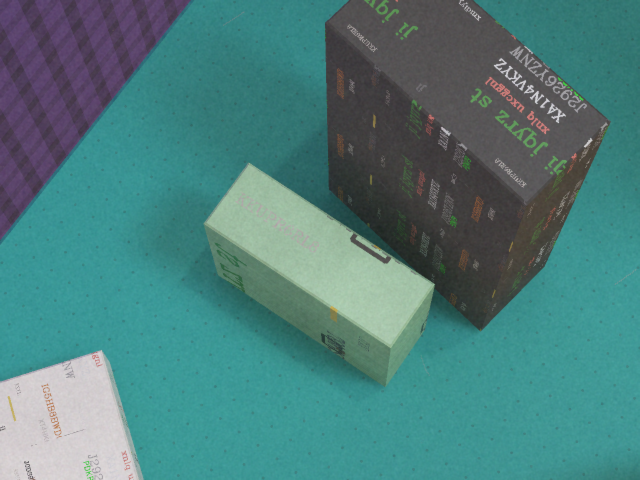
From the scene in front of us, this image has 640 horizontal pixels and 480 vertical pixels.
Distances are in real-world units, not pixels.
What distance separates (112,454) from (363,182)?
14.1 cm

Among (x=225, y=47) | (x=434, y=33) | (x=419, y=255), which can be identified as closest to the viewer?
(x=434, y=33)

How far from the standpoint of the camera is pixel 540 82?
506 millimetres

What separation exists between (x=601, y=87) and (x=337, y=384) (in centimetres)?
16.9

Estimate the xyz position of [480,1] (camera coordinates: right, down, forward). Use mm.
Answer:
(69, -102, 701)

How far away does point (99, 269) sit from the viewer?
0.670 meters

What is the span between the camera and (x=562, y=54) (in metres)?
0.693

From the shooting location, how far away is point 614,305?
0.663m

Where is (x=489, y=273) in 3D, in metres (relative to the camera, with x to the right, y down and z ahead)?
(0.061, 0.012, 0.584)

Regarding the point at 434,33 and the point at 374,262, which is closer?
the point at 434,33

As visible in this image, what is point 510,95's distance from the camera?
0.505 meters

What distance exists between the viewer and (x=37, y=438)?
0.625 meters

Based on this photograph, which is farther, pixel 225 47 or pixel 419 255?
pixel 225 47

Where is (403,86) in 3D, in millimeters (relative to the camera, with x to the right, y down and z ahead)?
(26, -48, 506)

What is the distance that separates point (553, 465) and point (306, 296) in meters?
0.129

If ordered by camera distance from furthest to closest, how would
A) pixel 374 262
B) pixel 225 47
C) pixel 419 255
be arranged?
pixel 225 47 > pixel 419 255 > pixel 374 262

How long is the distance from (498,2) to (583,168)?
0.603 ft

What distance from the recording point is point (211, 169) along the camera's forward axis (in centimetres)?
68.1

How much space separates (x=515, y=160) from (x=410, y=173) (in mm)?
73

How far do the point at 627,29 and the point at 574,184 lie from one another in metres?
0.172

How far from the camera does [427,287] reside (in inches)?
23.17

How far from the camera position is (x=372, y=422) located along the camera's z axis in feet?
2.135
